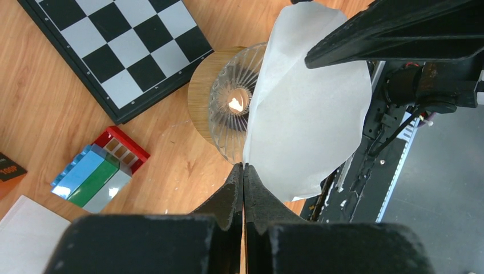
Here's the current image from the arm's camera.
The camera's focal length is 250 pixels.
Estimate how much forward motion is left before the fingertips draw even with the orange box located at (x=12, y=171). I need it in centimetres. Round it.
about 8 cm
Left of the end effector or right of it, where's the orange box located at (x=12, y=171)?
left
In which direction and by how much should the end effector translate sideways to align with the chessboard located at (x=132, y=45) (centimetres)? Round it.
left: 14 cm
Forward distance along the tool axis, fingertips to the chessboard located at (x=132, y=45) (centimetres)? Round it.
about 20 cm
